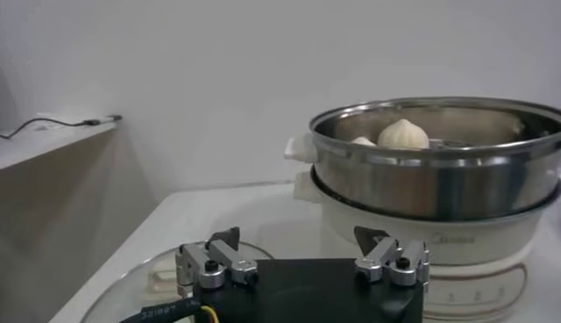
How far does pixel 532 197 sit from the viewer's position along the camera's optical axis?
0.27 metres

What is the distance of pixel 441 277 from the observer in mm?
298

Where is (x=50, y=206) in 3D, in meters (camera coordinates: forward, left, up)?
(0.834, 0.682, -0.124)

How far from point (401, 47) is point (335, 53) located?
14.4 centimetres

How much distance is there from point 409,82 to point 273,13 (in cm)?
34.7

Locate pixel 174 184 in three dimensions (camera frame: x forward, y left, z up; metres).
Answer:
(0.792, 0.299, -0.056)

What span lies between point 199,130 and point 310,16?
1.244ft

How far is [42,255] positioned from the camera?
89.4cm

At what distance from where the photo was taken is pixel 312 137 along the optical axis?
1.215 feet

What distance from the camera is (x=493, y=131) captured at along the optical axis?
0.42 m

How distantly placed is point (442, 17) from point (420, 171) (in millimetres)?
514

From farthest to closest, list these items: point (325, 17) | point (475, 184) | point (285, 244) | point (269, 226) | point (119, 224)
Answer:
point (119, 224), point (325, 17), point (269, 226), point (285, 244), point (475, 184)

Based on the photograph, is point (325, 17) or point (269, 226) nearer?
point (269, 226)

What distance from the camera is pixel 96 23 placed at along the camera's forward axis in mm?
666

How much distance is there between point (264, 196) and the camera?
70.6cm

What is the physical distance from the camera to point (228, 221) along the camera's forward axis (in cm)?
60.9

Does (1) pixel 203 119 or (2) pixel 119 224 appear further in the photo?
(2) pixel 119 224

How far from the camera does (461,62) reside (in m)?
0.64

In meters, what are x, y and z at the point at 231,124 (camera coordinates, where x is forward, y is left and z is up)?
(0.728, 0.130, 0.101)

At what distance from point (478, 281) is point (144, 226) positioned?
1.981ft

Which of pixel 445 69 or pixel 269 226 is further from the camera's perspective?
pixel 445 69

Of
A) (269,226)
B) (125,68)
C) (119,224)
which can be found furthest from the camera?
(119,224)

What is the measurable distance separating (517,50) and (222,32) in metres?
0.65
